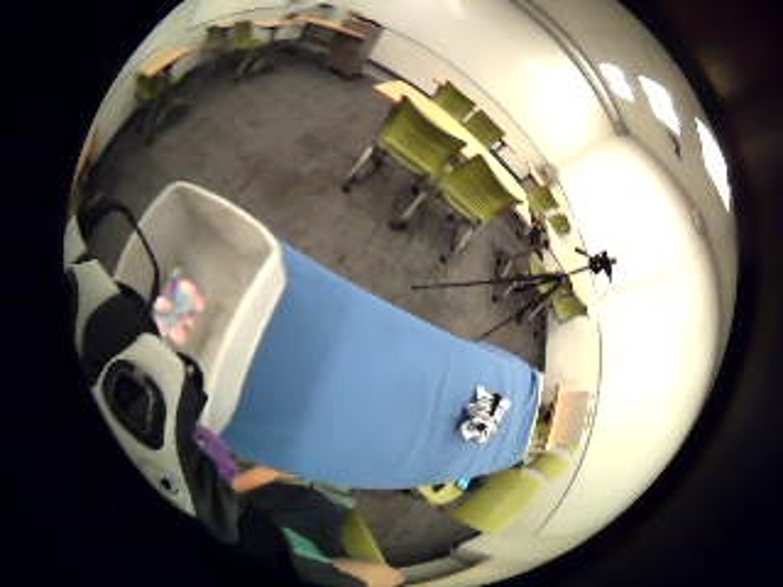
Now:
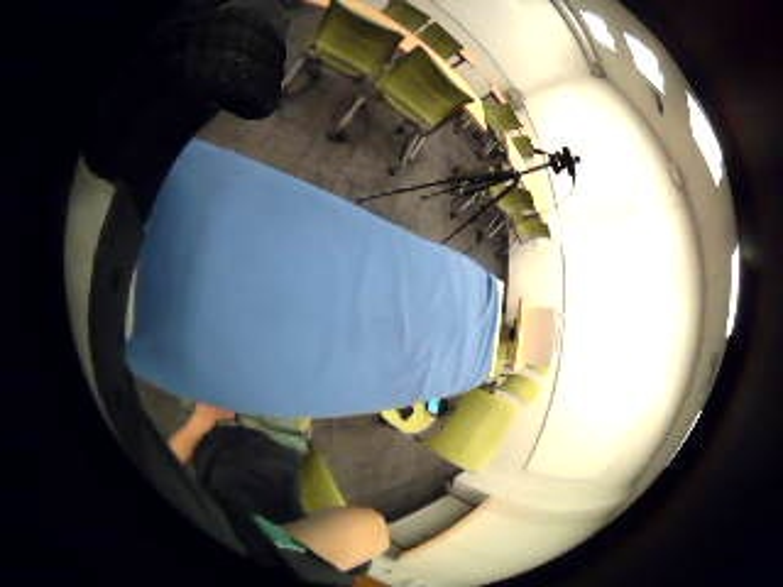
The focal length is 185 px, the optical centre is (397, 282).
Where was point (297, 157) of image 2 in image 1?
[361, 241]
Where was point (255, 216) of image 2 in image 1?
[367, 349]
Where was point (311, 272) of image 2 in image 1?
[408, 395]
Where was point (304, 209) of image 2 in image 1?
[405, 344]
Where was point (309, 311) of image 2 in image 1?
[402, 424]
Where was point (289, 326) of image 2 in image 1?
[387, 434]
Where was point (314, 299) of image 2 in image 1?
[407, 415]
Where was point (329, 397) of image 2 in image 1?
[403, 481]
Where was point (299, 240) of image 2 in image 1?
[401, 371]
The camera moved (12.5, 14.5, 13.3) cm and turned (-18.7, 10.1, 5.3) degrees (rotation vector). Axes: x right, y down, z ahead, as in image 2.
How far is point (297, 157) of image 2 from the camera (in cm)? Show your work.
Same point in image 1: (361, 241)
Lens distortion: too large to triangulate
Depth by eye ≈ 91.0 cm
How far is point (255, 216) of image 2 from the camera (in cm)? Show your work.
Same point in image 1: (367, 349)
Lens distortion: too large to triangulate
Depth by eye ≈ 26.5 cm
